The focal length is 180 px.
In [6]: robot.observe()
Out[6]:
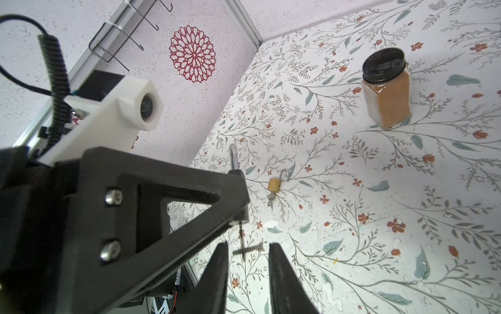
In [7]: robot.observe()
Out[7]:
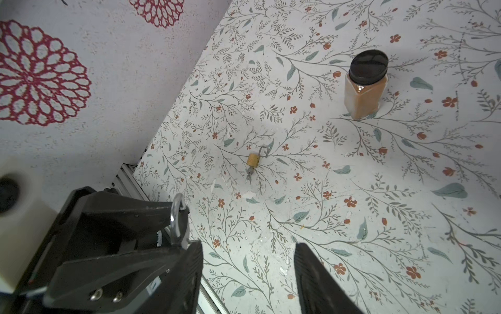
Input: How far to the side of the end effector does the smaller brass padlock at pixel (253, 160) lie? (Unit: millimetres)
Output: Right by 13 mm.
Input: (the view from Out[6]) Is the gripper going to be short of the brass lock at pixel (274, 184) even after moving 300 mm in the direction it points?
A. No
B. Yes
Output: A. No
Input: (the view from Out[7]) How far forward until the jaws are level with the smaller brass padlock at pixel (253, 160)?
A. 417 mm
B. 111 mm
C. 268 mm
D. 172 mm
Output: C. 268 mm
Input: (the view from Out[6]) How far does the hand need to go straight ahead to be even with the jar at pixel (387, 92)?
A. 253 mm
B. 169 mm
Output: B. 169 mm
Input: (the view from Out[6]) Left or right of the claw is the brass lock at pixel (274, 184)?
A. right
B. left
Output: A. right
